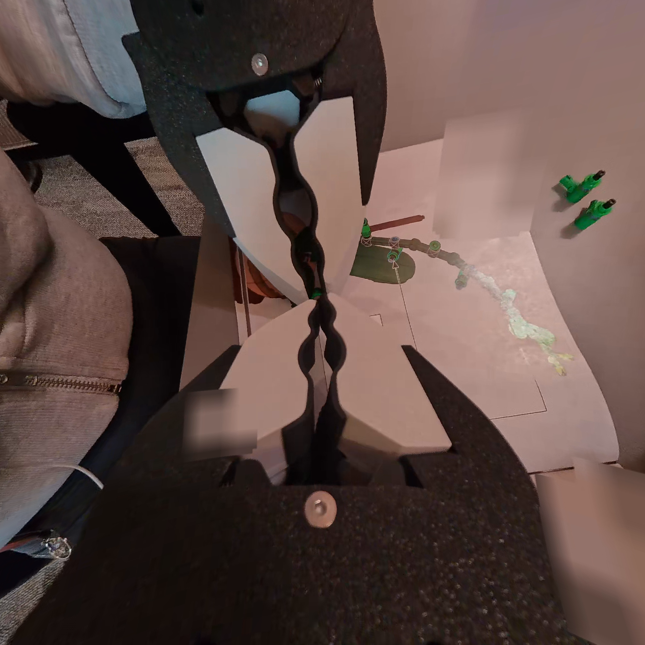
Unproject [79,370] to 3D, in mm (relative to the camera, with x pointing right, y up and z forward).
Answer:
(-172, -34, 191)

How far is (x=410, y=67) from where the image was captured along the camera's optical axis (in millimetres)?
195

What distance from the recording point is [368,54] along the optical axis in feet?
0.33

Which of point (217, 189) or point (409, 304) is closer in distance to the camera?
point (217, 189)

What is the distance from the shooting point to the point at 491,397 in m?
0.14

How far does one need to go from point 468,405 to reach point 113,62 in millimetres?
251

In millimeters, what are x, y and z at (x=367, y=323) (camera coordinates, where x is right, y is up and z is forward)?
(18, 0, 106)

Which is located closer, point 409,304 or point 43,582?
point 409,304

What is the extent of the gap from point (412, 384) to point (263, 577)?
5.6 cm

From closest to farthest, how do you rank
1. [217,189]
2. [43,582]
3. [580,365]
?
[217,189] < [580,365] < [43,582]

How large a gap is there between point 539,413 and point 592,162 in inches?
6.05

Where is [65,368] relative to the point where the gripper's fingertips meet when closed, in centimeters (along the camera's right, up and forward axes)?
(-17.3, -4.2, 4.1)

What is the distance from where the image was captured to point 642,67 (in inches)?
6.81

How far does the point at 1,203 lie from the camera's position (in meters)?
0.15

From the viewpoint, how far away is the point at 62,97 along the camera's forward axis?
0.620 feet

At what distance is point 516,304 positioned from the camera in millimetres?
149

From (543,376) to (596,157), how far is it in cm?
13.9

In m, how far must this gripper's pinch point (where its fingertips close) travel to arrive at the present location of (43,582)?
1.32

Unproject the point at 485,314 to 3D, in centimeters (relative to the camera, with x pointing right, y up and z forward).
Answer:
(9.0, 0.4, 15.0)

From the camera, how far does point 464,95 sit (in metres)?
0.18

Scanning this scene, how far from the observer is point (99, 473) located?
0.24 m

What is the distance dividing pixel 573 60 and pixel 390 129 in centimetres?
12.8

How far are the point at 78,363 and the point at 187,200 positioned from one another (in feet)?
3.49

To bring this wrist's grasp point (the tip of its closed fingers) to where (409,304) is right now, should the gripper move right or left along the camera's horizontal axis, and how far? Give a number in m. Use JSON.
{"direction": "right", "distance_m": 0.051}

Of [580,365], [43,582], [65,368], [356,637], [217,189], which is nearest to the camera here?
[356,637]

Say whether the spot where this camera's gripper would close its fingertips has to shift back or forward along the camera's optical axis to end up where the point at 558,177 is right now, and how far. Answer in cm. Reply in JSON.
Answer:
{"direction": "forward", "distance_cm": 2.0}

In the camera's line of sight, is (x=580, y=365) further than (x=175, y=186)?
No
